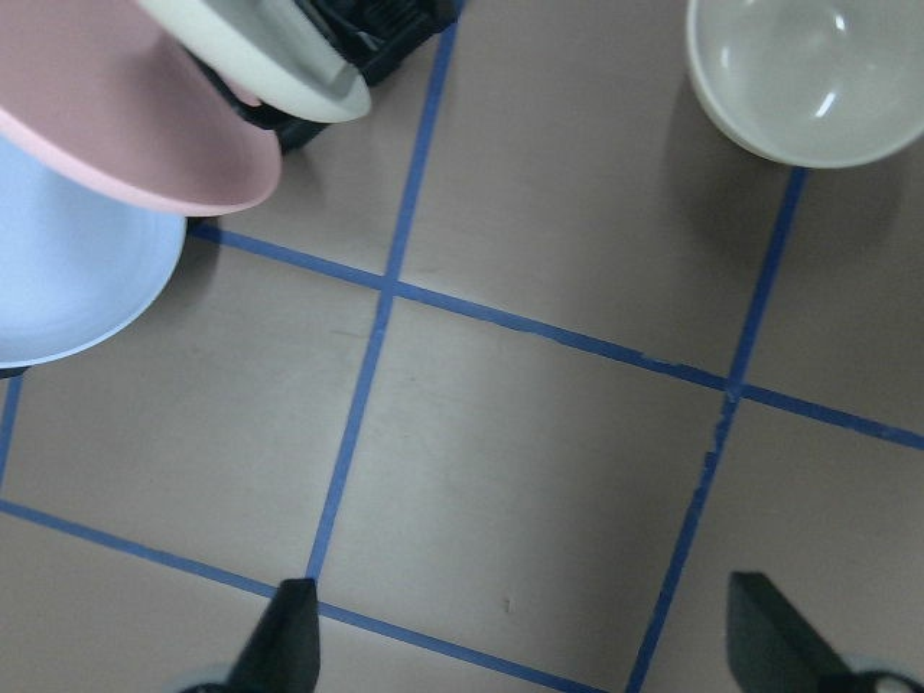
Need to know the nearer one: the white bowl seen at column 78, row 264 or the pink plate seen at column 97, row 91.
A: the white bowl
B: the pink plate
B
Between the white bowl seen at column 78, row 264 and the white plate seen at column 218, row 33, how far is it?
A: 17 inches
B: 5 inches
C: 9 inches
C
